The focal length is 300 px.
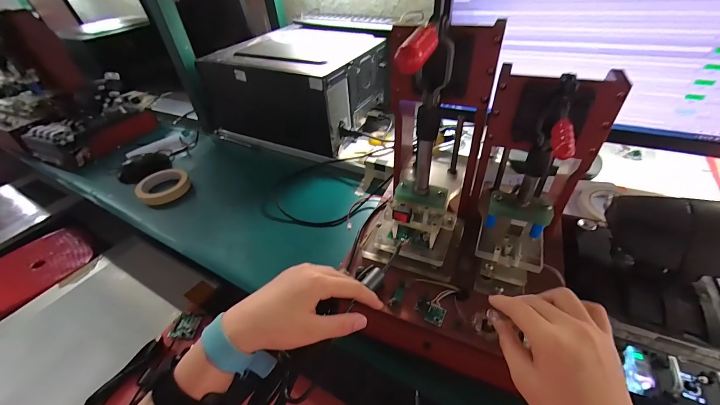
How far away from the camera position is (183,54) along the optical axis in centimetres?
71.2

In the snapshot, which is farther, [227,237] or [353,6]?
[353,6]

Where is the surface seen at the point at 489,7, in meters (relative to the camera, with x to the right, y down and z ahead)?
(0.216, -0.324, 0.506)

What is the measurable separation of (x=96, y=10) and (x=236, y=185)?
166.9 centimetres

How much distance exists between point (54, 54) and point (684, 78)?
1.404 metres

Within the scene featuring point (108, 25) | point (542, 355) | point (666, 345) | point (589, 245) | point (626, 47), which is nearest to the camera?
point (542, 355)

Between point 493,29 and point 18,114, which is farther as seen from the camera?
point 18,114

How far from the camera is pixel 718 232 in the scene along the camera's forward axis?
1.025ft

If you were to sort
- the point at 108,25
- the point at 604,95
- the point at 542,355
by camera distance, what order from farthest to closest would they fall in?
1. the point at 108,25
2. the point at 604,95
3. the point at 542,355

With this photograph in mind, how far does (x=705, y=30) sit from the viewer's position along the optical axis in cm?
40.6

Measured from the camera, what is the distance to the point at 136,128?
2.744 feet

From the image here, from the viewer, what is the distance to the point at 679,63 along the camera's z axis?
0.438 meters

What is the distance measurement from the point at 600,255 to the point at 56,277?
116.8cm

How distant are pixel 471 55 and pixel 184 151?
73.4 cm

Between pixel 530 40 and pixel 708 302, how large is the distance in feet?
1.433

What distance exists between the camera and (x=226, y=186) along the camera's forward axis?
63.3 cm

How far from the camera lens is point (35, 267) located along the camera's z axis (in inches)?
32.27

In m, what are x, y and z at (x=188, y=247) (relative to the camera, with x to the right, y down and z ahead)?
(-0.303, 0.080, 0.536)

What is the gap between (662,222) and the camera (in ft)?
1.098

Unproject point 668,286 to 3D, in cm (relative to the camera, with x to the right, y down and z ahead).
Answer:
(33.7, 9.2, 33.2)

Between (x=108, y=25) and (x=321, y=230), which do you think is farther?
(x=108, y=25)

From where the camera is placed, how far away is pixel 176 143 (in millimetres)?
786

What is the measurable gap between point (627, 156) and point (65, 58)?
143.7 centimetres
